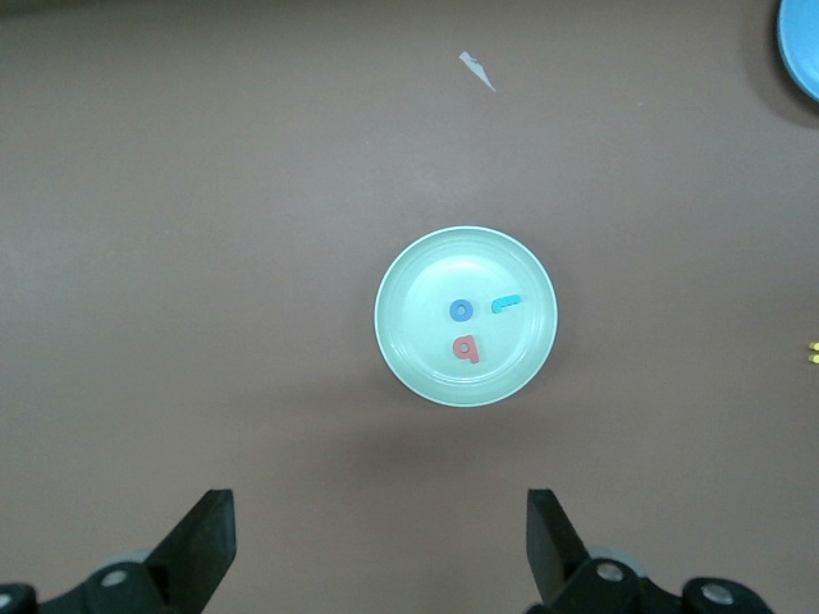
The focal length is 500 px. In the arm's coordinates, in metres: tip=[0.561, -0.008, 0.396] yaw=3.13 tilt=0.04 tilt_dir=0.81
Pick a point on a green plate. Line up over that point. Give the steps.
Green plate: at (410, 326)
Going straight down, the gripper lands at: (415, 325)
Gap right in the image: about -0.005 m
Gap up in the image: about -0.001 m
Image right, in the arm's axes = (cos(yaw), sin(yaw)) = (cos(3.13), sin(3.13)) = (-1.000, 0.012)
Image up, in the arm's axes = (-sin(yaw), cos(yaw)) = (-0.012, -1.000)
Move = gap right * image right + gap up * image up = -0.005 * (-1.000, 0.012) + (-0.001) * (-0.012, -1.000) = (0.005, 0.001) m
New position = tip + move = (0.561, -0.008) + (0.005, 0.001) = (0.566, -0.007) m
Length of the move = sqrt(0.005^2 + 0.001^2) = 0.005 m
Lined up already (within 0.02 m)? 0.005 < 0.02, so yes
